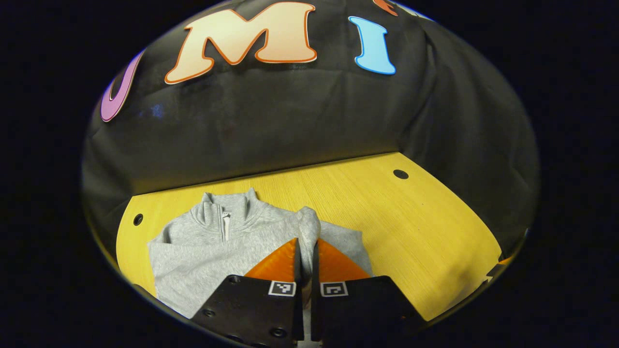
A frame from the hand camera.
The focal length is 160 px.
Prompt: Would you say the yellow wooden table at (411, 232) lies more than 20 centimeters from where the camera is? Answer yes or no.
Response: yes

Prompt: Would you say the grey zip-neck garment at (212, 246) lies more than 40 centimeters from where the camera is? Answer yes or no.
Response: no

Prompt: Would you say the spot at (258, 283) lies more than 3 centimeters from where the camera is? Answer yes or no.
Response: yes

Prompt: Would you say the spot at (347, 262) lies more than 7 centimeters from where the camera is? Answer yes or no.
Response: yes

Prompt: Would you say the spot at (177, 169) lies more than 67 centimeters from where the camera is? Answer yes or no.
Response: no

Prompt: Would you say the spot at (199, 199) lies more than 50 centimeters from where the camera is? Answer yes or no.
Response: no

